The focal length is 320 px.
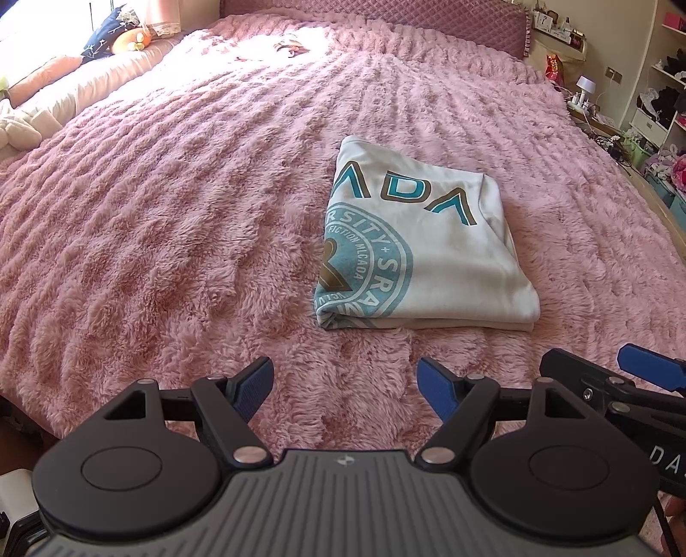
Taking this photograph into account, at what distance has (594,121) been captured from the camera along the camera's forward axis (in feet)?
3.52

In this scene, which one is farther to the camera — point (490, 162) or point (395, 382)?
point (490, 162)

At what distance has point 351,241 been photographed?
352 millimetres

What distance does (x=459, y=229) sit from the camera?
375mm

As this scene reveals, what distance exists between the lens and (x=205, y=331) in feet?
0.97

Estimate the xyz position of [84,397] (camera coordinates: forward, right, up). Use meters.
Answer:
(0.232, -0.264, -0.116)

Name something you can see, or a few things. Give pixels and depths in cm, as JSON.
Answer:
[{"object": "fluffy pink bedspread", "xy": [171, 214], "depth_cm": 40.1}]

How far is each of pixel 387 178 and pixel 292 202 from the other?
0.14 meters

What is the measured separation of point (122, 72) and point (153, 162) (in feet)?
3.33

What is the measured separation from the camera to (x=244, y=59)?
1.10m

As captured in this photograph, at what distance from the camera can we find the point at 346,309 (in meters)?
0.31

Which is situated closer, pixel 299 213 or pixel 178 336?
pixel 178 336

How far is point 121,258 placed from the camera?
0.34 meters

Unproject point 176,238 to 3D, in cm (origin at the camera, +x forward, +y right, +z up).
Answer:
(37.4, -21.7, 6.1)

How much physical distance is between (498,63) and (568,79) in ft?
2.28

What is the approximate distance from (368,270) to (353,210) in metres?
0.10

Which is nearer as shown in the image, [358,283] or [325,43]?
[358,283]

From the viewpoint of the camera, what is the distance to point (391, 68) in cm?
110.0
